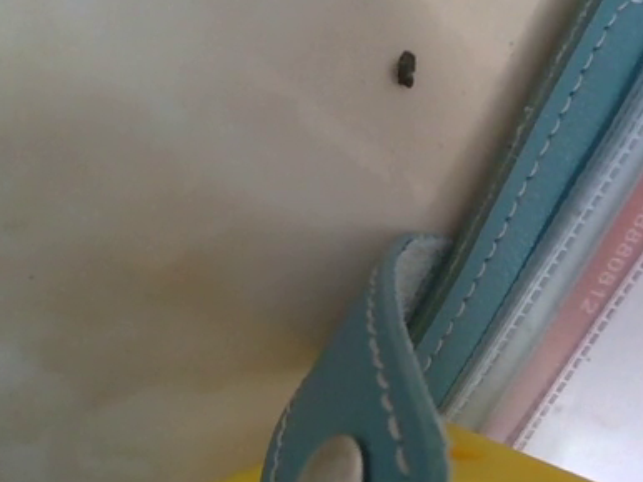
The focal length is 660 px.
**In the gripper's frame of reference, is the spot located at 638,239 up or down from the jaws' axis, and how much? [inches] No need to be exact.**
Measured in the wrist cam image, the spot located at 638,239's vertical distance from the end effector's aim line is 1 inch up.

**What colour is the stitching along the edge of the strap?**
White or off-white

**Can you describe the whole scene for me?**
A blue-green stitched item with a curled strap lies at the right and bottom of the view, next to a clear plastic sleeve with a pinkish band and some printed digits. The rest is mostly a smooth beige surface with a small dark speck on it. Something bright yellow shows along the bottom edge.

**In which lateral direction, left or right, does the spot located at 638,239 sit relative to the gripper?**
The spot located at 638,239 lies to the gripper's right.

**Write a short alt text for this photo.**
Close-up of a stitched strap and the edge of a holder with a clear sleeve, on a pale surface with a small dark speck.

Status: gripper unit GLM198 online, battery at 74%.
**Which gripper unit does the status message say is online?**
GLM198

